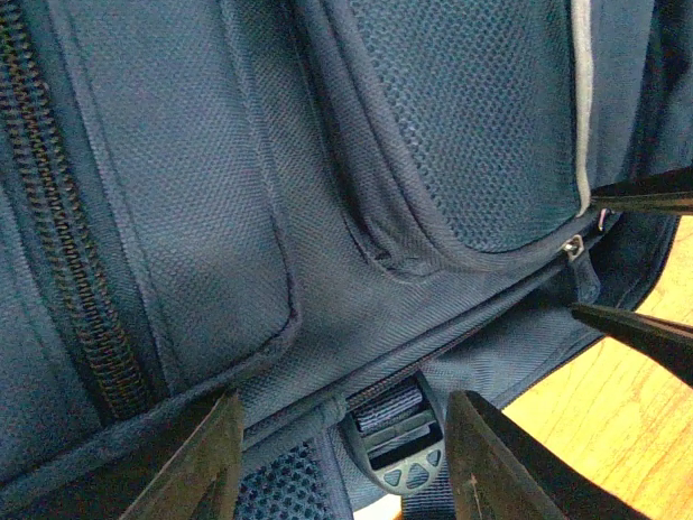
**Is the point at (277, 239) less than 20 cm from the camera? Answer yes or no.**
Yes.

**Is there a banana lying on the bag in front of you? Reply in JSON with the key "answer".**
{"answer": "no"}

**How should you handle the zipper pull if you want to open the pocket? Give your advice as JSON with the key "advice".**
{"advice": "Grip the pull tab firmly, steady the fabric nearby, and draw it smoothly along the line of the zipper without yanking."}

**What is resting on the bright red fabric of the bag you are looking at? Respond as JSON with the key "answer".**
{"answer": "The bag's fabric is not bright red; it is dark blue. Your dark gripper fingers are close to it."}

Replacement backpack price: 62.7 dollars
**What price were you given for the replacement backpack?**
The replacement backpack costs 62.7 dollars.

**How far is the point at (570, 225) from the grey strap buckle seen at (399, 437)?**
9.1 cm.

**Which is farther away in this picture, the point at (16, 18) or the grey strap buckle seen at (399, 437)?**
The grey strap buckle seen at (399, 437).

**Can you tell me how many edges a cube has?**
A cube has 12 edges.

